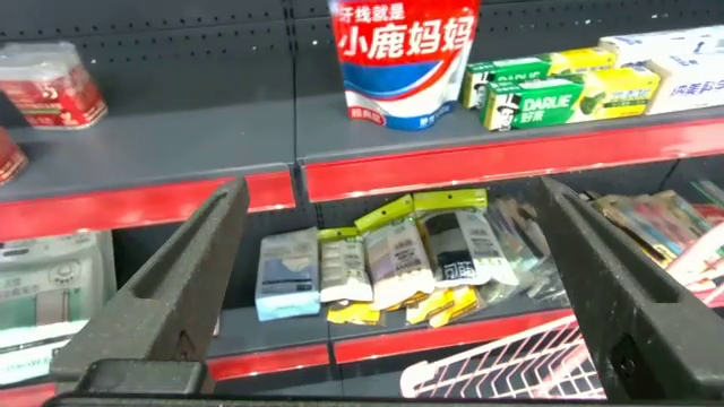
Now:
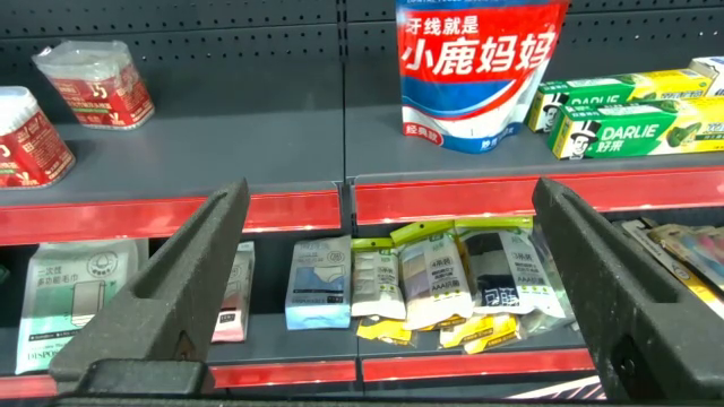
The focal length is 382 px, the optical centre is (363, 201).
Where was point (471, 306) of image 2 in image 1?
[432, 282]
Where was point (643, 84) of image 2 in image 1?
[558, 61]
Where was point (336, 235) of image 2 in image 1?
[302, 227]
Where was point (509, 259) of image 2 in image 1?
[465, 235]
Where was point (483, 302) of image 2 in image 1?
[443, 277]
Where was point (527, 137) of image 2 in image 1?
[462, 114]
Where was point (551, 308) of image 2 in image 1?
[506, 276]
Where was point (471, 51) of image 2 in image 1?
[400, 35]
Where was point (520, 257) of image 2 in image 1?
[476, 233]
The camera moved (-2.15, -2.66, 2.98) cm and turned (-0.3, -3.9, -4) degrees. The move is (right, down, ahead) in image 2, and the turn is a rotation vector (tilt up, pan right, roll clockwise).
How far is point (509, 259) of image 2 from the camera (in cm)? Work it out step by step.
Same point in image 1: (465, 235)
Lens distortion: small
Corrected for the turn = (465, 235) rotated by (0.3, 3.9, 4) degrees = (491, 242)
Disparity in x = 491 - 509 = -18 px
Pixels from centre = 491 - 363 = 128 px
Depth = (focal length × move right - pixels from centre × move ahead) / disparity = (382 × (-2.15) - 128 × 2.98) / (-18) = (-821.3 - 381.44) / (-18) = -1202.74 / (-18) = 66.8 cm
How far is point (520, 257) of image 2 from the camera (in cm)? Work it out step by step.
Same point in image 1: (476, 233)
Lens distortion: small
Corrected for the turn = (476, 233) rotated by (0.3, 3.9, 4) degrees = (502, 241)
Disparity in x = 502 - 520 = -18 px
Pixels from centre = 502 - 363 = 139 px
Depth = (focal length × move right - pixels from centre × move ahead) / disparity = (382 × (-2.15) - 139 × 2.98) / (-18) = (-821.3 - 414.22) / (-18) = -1235.52 / (-18) = 68.6 cm
